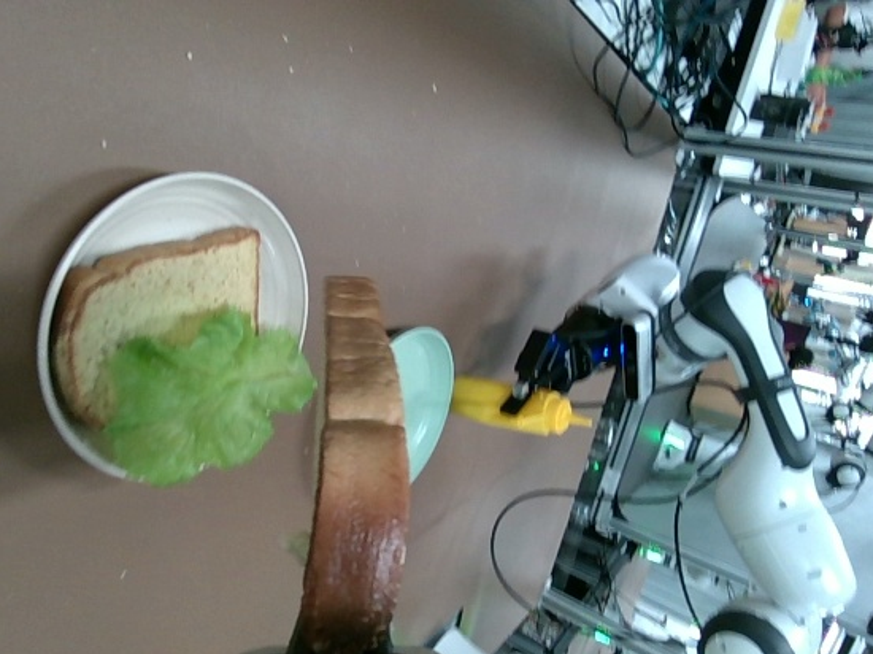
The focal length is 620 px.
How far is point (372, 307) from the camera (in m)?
0.174
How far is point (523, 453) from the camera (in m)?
1.162
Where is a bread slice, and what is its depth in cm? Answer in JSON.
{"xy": [154, 289], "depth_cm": 36.8}
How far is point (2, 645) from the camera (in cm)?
38.5
